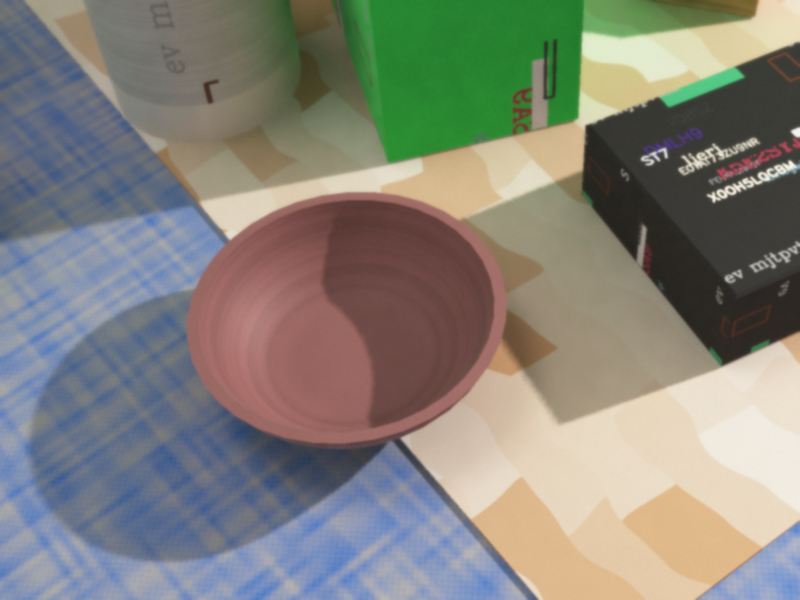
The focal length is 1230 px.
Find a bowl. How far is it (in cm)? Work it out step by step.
Position in the image: (347, 319)
Edge pixels: (187, 320), (505, 320)
Span in the image = 505 - 187 = 318 px
Real span ≈ 7.9 cm
Depth = focal length · real span / span in the image = 1230 · 7.9 / 318 = 30.6 cm
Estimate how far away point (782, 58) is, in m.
0.340
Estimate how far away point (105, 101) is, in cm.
39.7
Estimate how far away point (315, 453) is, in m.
0.306
